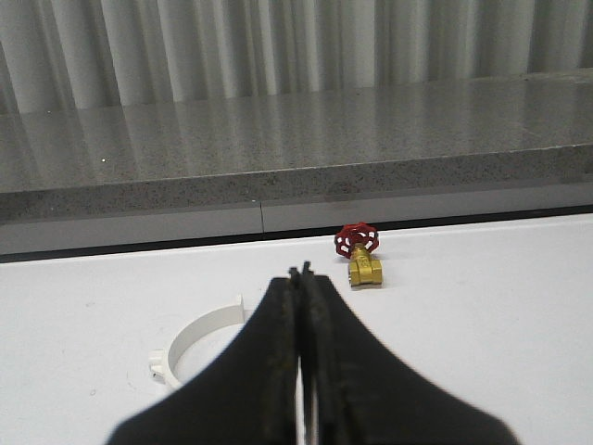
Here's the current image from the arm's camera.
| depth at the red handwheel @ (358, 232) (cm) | 51.5 |
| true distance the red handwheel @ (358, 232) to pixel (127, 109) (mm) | 784 |
